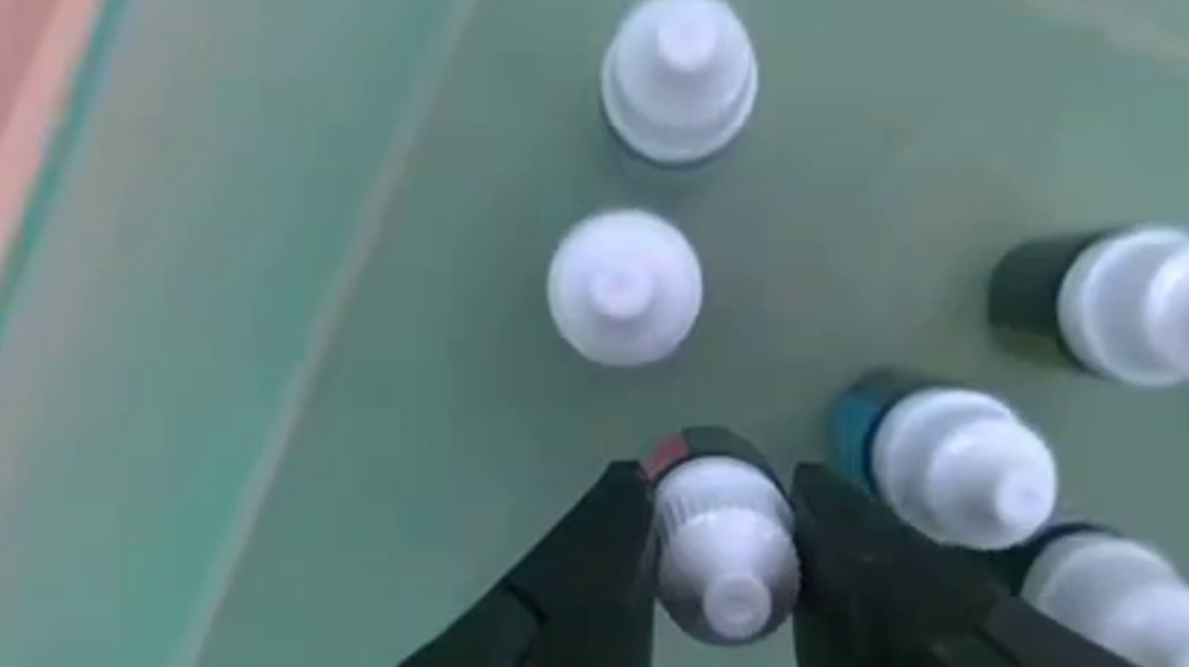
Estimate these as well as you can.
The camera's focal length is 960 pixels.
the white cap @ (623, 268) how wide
1.8 centimeters
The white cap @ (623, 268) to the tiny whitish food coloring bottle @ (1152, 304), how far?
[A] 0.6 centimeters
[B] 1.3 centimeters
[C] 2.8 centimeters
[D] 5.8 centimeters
[D]
